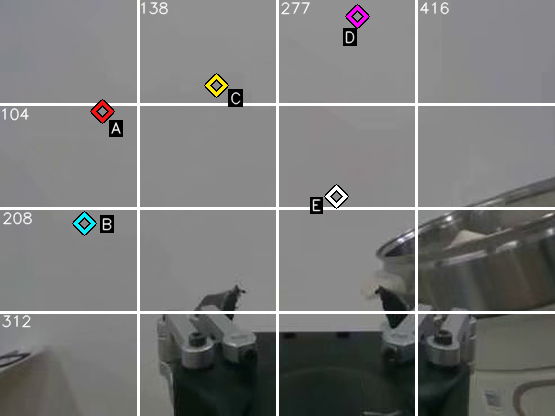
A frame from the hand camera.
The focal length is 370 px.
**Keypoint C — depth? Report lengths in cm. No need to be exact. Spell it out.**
Seventy-four centimetres.

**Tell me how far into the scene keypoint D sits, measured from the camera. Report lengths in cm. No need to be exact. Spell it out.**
Seventy-five centimetres.

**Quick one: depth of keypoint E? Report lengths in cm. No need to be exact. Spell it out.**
Seventy-four centimetres.

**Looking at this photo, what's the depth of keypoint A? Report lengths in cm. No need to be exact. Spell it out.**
Seventy-three centimetres.

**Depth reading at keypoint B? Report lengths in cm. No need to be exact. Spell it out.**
Seventy-three centimetres.

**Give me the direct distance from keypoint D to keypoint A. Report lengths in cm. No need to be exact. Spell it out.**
Fifty-four centimetres.

